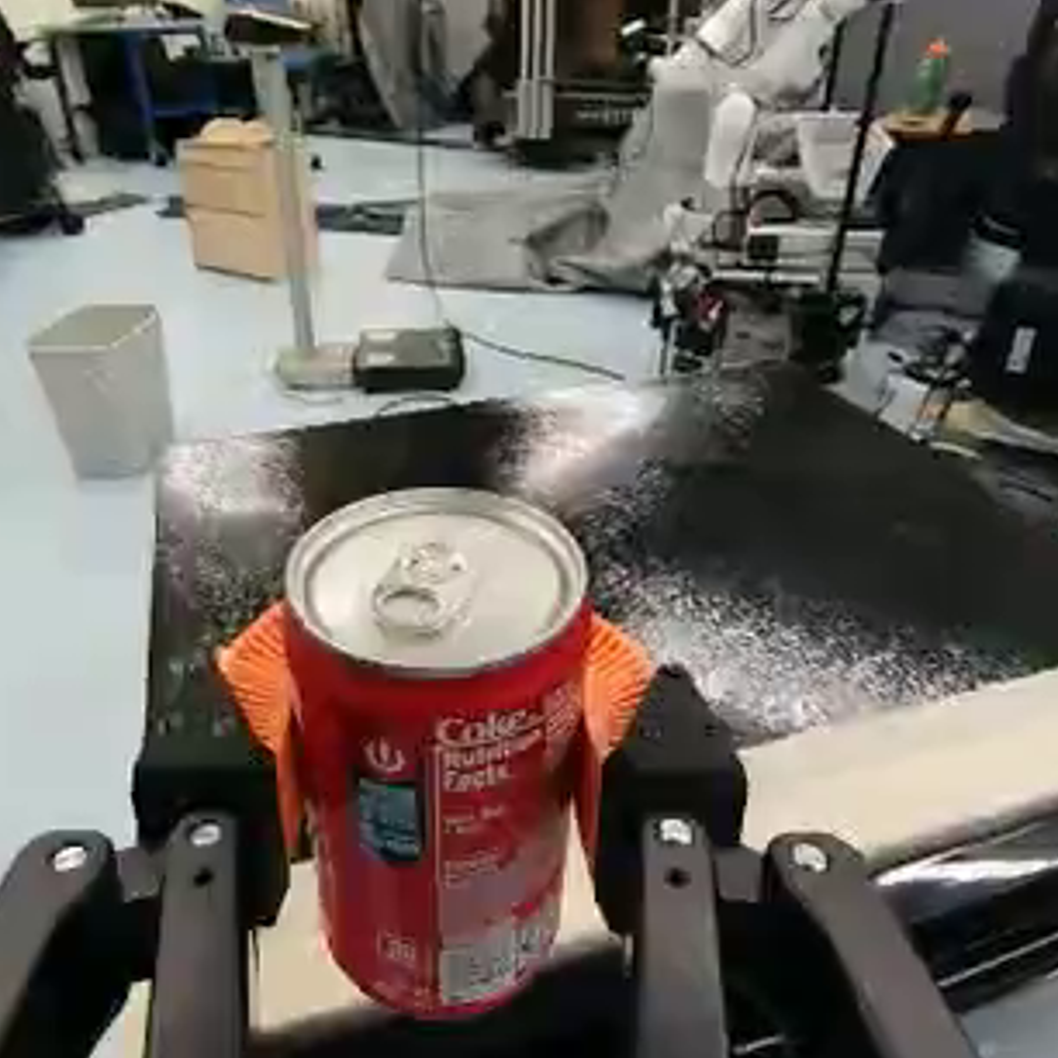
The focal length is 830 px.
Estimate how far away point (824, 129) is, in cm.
234.4
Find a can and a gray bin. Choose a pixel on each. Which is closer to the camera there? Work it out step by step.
Can: pixel (433, 599), depth ≈ 14.5 cm
Gray bin: pixel (105, 364), depth ≈ 196.6 cm
Comparison: 14.5 < 196.6
Closer to the camera: can
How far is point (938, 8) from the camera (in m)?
2.89
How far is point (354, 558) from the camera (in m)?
0.16
